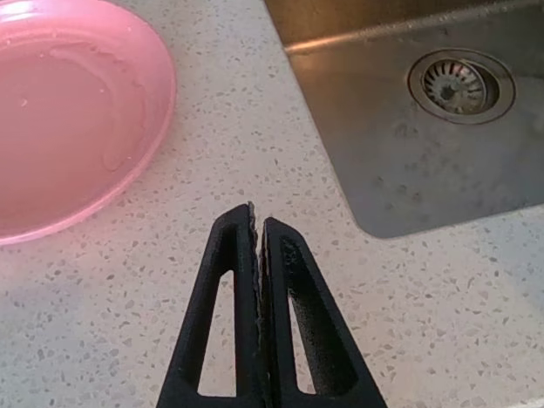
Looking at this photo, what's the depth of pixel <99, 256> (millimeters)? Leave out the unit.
303
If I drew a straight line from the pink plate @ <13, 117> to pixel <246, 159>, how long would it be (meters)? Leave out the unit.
0.153
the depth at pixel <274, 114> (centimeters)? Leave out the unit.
36.5
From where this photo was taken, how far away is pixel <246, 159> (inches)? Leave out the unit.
13.5
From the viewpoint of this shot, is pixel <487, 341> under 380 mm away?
Yes.
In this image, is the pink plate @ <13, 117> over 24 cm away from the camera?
Yes.
